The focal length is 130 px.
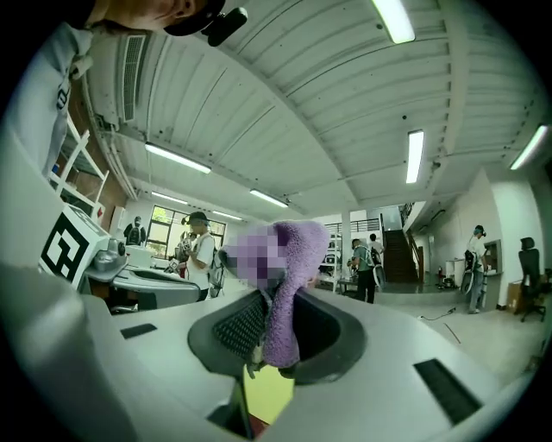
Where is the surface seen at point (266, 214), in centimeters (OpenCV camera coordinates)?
(-53.8, -34.4, 543.2)

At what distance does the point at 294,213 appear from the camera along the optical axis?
5.15 metres

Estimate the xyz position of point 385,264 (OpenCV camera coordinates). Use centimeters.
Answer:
(374.2, 147.6, 369.4)

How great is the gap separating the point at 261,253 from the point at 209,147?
307.9cm

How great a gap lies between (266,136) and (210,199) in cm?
349.3

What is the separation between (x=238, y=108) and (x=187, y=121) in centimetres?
99.7

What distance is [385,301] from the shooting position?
2.68 metres

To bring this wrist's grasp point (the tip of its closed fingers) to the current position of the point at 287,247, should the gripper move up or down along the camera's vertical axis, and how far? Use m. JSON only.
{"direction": "up", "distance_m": 0.032}

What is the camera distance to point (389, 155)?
6.452ft

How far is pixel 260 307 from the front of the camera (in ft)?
0.28

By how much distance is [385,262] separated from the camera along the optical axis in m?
3.71

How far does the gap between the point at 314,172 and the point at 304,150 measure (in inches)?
27.36

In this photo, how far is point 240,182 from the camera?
329.8 centimetres

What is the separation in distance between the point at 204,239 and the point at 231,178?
2.19 m

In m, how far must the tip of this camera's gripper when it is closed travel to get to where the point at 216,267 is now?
1.66

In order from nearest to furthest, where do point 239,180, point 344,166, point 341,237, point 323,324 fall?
point 323,324, point 344,166, point 239,180, point 341,237

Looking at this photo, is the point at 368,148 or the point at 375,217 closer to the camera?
the point at 368,148

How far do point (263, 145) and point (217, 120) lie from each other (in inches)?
36.96

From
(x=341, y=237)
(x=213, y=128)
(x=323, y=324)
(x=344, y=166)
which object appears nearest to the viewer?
(x=323, y=324)

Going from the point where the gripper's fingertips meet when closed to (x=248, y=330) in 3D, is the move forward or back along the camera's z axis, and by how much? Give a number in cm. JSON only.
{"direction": "back", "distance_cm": 3.6}

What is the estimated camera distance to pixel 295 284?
9.4cm

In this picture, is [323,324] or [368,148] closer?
[323,324]

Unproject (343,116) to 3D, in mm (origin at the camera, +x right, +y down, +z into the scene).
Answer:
(980, -1612, 1509)

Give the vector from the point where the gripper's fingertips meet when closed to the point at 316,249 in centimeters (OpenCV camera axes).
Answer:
(4.0, -2.9, 0.2)

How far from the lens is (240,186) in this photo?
11.856 ft

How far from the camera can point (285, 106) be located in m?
1.36

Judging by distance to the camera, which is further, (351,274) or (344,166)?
(351,274)
